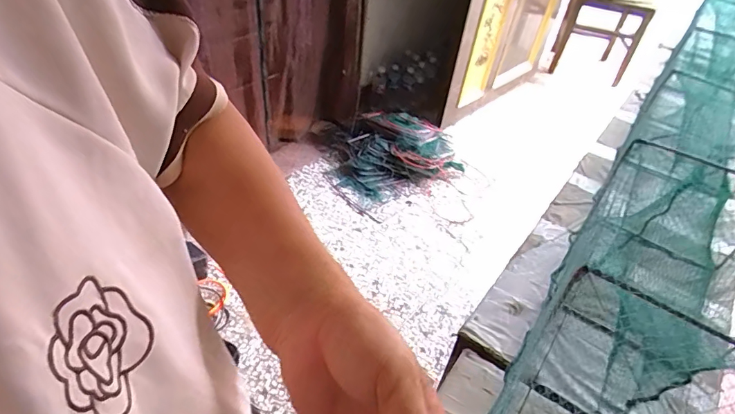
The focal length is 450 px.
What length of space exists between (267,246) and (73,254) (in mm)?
112

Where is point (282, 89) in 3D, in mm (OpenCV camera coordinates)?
(-310, -425, 1634)

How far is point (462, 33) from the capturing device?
1.876m

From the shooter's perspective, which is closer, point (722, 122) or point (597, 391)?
point (597, 391)

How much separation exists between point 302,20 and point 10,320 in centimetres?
156.2

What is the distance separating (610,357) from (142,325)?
57.8cm

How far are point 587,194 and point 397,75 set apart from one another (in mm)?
1382

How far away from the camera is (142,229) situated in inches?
8.56

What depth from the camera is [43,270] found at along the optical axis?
0.150 m

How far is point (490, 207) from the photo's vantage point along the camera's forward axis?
1869 mm

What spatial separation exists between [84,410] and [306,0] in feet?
4.997

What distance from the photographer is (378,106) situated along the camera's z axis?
2.202m

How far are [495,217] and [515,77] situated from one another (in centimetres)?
96.9

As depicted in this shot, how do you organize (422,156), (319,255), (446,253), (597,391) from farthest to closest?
1. (422,156)
2. (446,253)
3. (597,391)
4. (319,255)

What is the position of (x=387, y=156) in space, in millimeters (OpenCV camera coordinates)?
(80, -207, 1833)

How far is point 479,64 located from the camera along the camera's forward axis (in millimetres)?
2086

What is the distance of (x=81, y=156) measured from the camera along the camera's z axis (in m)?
0.186

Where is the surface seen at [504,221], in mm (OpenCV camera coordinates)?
(581, 60, 1914)

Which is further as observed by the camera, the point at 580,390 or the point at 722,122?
the point at 722,122

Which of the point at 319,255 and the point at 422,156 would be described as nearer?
the point at 319,255

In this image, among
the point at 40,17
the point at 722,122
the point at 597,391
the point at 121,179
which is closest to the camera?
the point at 40,17

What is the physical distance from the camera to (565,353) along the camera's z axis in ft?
1.952

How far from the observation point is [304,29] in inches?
61.90
